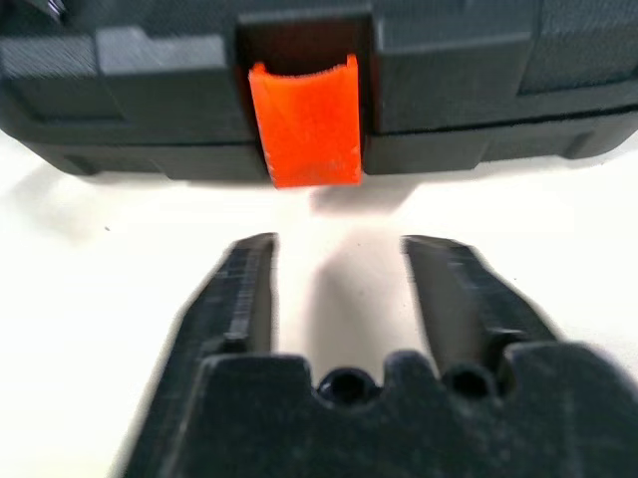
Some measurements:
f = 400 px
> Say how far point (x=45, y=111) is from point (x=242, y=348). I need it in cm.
11 centimetres
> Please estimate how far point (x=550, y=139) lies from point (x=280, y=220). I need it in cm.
9 centimetres
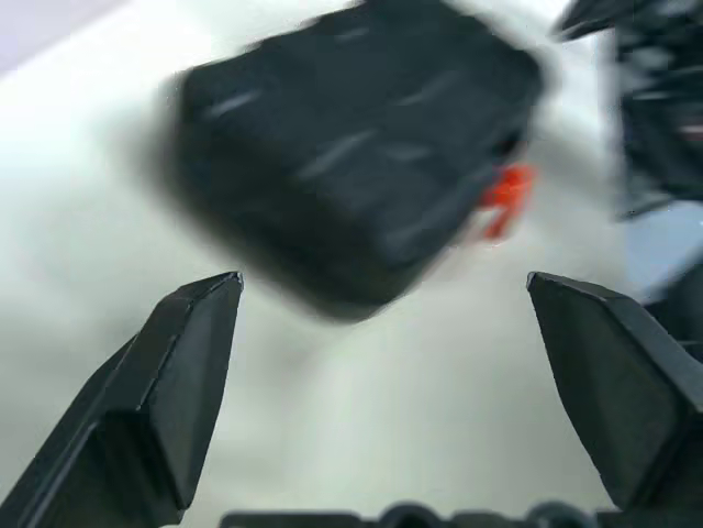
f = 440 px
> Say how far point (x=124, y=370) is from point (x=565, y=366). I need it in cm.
8 centimetres
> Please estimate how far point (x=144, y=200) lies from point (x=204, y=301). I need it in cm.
12 centimetres
